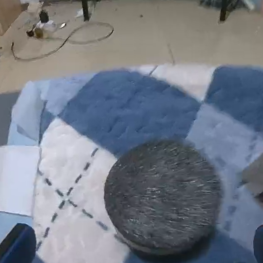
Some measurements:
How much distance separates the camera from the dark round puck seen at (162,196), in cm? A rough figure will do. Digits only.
14

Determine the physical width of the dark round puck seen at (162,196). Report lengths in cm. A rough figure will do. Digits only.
7

